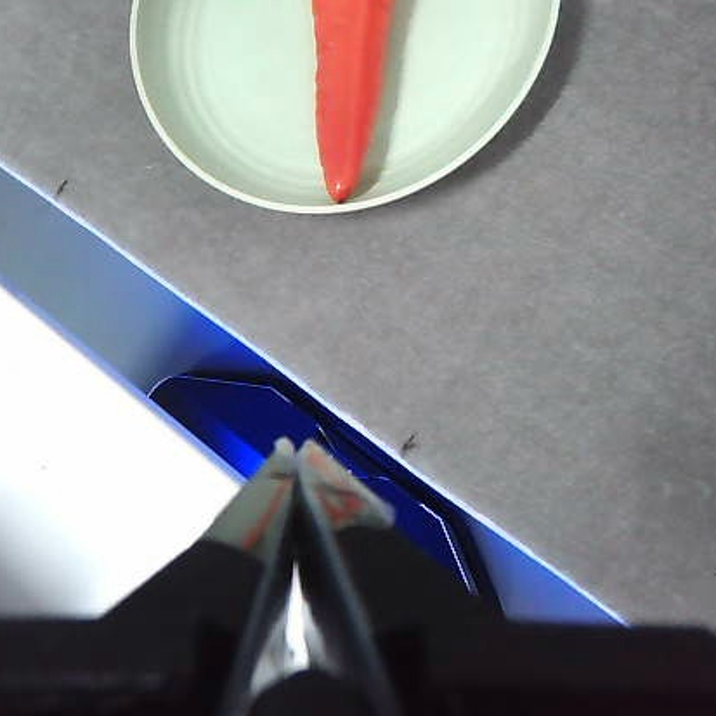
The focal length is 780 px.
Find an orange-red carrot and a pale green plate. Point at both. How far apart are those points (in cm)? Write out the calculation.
Orange-red carrot: pixel (354, 25), depth ≈ 34.1 cm
Pale green plate: pixel (475, 44), depth ≈ 35.9 cm
Difference across the image ≈ 5.7 cm
Depth difference = 35.9 − 34.1 = 1.8 cm
Total distance = √(difference across the image² + depth difference²) = √(5.7² + 1.8²) = 6.0 cm
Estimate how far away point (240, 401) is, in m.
1.010
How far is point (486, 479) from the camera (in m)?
0.327
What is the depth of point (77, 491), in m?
0.369
